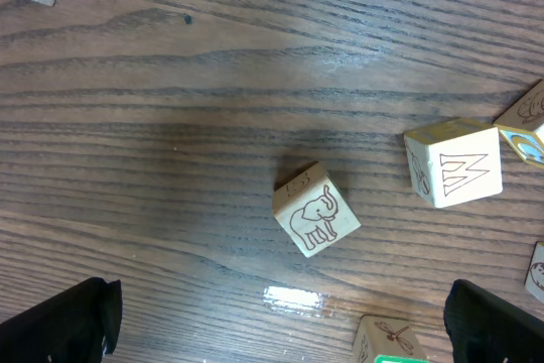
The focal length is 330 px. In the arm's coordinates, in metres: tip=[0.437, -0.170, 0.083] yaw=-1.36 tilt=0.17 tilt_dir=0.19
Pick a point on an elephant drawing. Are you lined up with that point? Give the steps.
Elephant drawing: pixel (311, 218)
Going straight down, the gripper lands at: (268, 209)
Offset right in the picture ≈ 0.020 m
Offset up in the picture ≈ 0.002 m
Picture right, in the arm's axes = (cos(yaw), sin(yaw)) = (cos(-1.36), sin(-1.36)) = (0.209, -0.978)
Picture up, in the arm's axes = (-sin(yaw), cos(yaw)) = (0.978, 0.209)
Move = offset right × picture right + offset up × picture up = 0.020 × (0.209, -0.978) + 0.002 × (0.978, 0.209) = (0.006, -0.019) m
Target = tip + move = (0.437, -0.170) + (0.006, -0.019) = (0.443, -0.189) m
Length of the move = √(0.006² + (-0.019)²) = 0.01992 m
Lined up (within 0.02 m)? 0.01992 < 0.02, so yes
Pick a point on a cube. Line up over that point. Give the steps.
Cube: pixel (452, 146)
Going straight down, the gripper lands at: (268, 209)
Offset right in the picture ≈ 0.078 m
Offset up in the picture ≈ 0.036 m
Picture right, in the arm's axes = (cos(yaw), sin(yaw)) = (cos(-1.36), sin(-1.36)) = (0.209, -0.978)
Picture up, in the arm's axes = (-sin(yaw), cos(yaw)) = (0.978, 0.209)
Move = offset right × picture right + offset up × picture up = 0.078 × (0.209, -0.978) + 0.036 × (0.978, 0.209) = (0.052, -0.069) m
Target = tip + move = (0.437, -0.170) + (0.052, -0.069) = (0.489, -0.239) m
Length of the move = √(0.052² + (-0.069)²) = 0.086 m
Lined up before moving (within 0.02 m)? 0.086 ≥ 0.02, so no
